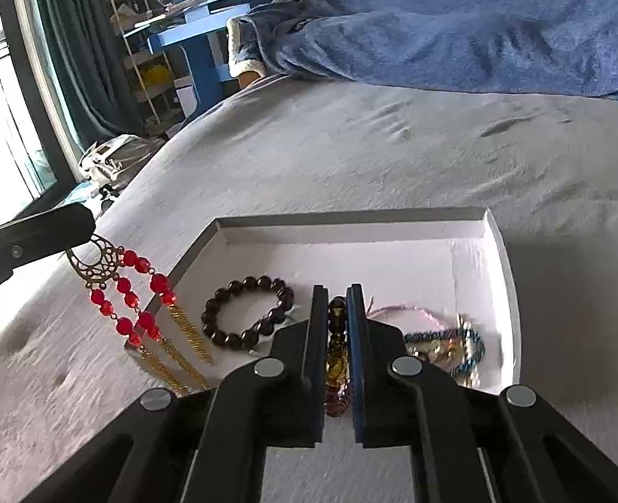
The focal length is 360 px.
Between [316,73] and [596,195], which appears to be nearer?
[596,195]

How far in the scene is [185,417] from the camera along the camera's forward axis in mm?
72

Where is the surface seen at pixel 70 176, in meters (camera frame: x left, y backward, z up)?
(1.426, -1.783, 0.397)

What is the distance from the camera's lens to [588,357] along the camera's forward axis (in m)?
0.197

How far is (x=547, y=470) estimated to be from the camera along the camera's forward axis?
44 millimetres

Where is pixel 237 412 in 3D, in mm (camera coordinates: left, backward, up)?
(15, -68, -33)

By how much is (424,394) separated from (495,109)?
2.223ft

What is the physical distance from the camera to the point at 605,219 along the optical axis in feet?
0.964

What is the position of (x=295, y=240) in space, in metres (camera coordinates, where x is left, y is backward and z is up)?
(0.015, -0.382, 0.012)

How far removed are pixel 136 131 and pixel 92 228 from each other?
2.059 m

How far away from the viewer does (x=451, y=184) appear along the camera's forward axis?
417 millimetres

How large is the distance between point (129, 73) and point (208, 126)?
158.9 centimetres

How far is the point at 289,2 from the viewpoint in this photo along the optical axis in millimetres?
1028

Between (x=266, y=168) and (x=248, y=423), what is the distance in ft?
1.714

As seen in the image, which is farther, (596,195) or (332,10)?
(332,10)

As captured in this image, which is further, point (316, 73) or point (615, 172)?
point (316, 73)

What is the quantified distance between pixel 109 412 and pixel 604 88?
1002mm

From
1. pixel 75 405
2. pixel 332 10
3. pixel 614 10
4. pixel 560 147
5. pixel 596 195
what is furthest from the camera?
pixel 332 10

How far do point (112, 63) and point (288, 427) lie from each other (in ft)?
7.303

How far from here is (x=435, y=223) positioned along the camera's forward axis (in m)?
0.326

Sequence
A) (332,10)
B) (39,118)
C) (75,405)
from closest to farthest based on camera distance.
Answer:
(75,405), (332,10), (39,118)

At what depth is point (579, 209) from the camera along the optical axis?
31.9cm

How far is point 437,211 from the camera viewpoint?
1.048ft
